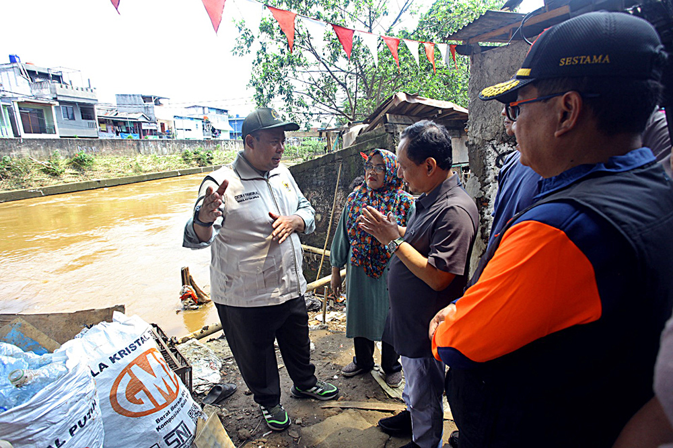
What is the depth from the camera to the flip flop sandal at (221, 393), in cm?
286.7
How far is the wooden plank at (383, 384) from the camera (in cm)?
285.2
